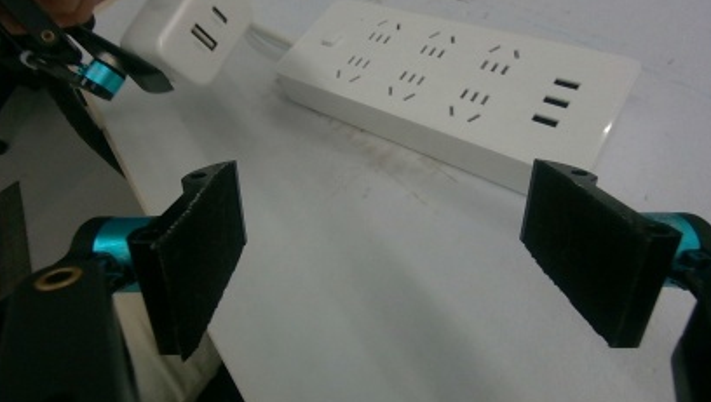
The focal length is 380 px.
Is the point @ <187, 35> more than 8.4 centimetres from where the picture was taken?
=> Yep.
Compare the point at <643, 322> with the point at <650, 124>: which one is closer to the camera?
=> The point at <643, 322>.
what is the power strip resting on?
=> a pale tabletop
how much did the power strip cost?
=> can't tell from the photo
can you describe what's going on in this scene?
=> a white power strip with several outlets and three usb ports sits on a pale tabletop. two black gripper fingers with shiny blue parts are in the foreground, and another gripper is near a white plug-like block at the top left.
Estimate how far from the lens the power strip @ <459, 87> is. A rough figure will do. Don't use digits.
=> Twenty-two centimetres.
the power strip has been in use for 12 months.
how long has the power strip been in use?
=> 12 months
